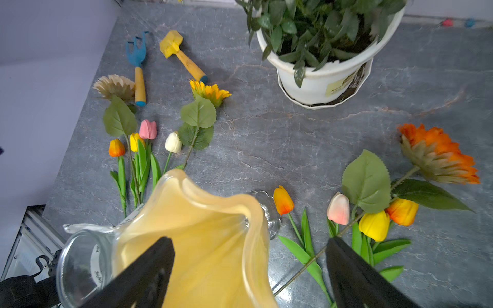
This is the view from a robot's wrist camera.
Q1. Determine whether the orange flower at pixel column 437, row 154 is positioned to the right of the gripper in the frame. (Y/N)
A1. Y

Q2. Determine the axial distance between the fingertips and the orange flower at pixel column 437, row 154.
A2. 13.4cm

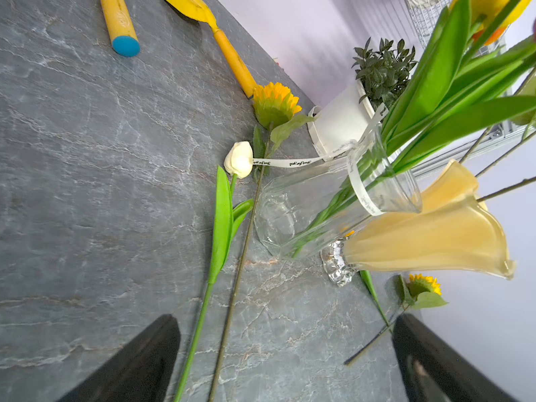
Q3. Determine whether the white tulip at pixel column 238, row 158 is positioned to the right of the gripper in the frame. (Y/N)
A3. N

Q4. Determine the axial distance between the fingertips and the white tulip at pixel column 238, row 158.
A4. 20.9cm

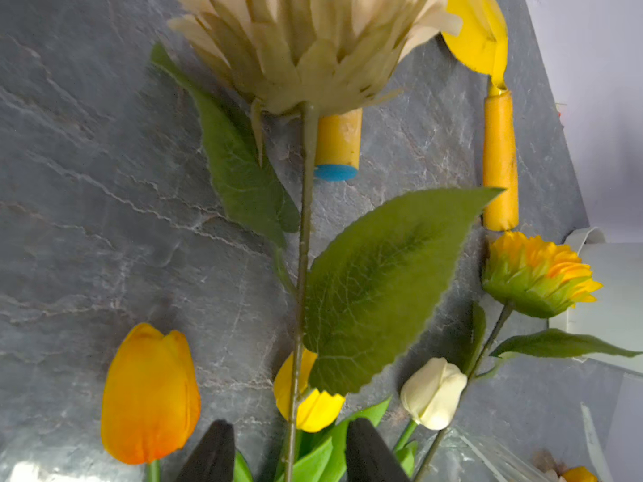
Q5. Determine whether the white tulip at pixel column 432, row 392 is positioned to the right of the gripper in the frame. (Y/N)
A5. Y

Q6. Determine the axial distance between the fingertips and the yellow tulip at pixel column 316, row 408.
A6. 3.5cm

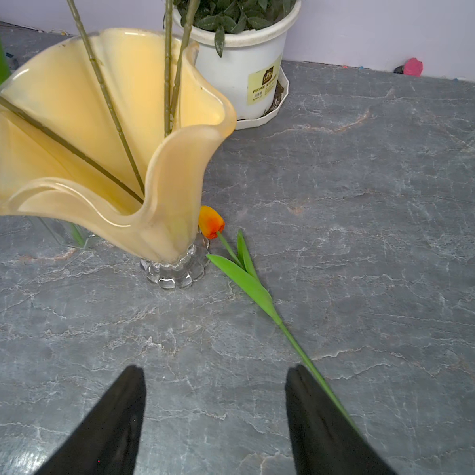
Q7. Determine the axial distance between the fingertips and the orange tulip at pixel column 211, row 222.
A7. 24.7cm

